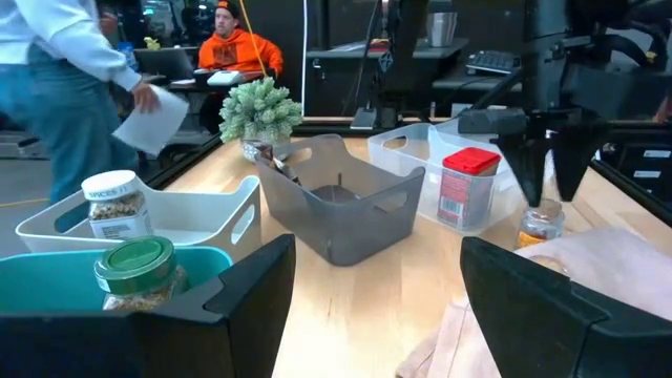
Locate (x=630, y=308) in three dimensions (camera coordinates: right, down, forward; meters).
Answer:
(0.054, 0.021, 0.062)

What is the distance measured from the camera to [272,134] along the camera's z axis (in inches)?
23.04

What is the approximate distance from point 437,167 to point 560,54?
0.16m

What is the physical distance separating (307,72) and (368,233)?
3.108 feet

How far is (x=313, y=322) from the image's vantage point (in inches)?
11.80

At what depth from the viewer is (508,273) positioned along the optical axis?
7.9cm

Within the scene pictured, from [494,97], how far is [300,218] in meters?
0.52

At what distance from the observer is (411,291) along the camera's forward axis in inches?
13.01

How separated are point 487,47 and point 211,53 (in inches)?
71.60

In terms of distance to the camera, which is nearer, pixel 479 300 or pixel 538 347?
pixel 538 347

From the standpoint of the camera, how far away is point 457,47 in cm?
113.5

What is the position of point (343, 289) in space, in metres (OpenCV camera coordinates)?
(0.005, 0.096, 0.337)

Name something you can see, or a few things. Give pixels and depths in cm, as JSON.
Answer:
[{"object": "red-capped jar", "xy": [465, 189], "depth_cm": 39.0}]

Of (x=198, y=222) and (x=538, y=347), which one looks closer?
(x=538, y=347)

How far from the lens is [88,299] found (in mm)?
276

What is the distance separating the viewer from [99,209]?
314 millimetres

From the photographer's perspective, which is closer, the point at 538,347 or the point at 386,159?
the point at 538,347

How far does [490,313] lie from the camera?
3.44 inches
